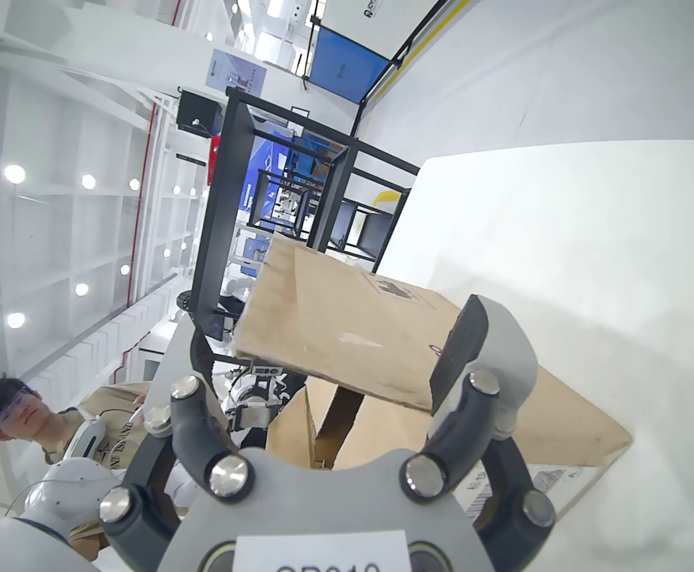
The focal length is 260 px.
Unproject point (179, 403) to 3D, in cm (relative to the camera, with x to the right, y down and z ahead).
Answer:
(-4.5, 3.2, 7.3)

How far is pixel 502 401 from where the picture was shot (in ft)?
0.253

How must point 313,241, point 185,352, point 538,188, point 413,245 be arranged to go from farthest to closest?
point 313,241, point 413,245, point 538,188, point 185,352

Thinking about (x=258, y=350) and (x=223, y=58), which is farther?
(x=223, y=58)

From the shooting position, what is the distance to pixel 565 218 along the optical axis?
26.2 centimetres

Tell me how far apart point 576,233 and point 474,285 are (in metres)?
0.136

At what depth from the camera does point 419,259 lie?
1.709 ft

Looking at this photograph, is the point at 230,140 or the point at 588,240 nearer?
the point at 588,240

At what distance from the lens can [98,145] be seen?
3.266m

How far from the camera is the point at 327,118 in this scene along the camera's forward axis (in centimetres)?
345.0

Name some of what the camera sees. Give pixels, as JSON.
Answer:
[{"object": "box", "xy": [379, 335]}]

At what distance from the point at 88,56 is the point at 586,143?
450.5 cm

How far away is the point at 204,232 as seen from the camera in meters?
0.712

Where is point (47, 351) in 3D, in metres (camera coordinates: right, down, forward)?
(-3.866, 0.827, 3.247)

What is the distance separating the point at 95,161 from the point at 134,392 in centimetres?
408.3

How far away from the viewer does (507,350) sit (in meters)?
0.078

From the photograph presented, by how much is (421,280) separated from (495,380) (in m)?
0.441

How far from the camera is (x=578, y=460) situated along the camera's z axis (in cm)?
15.7
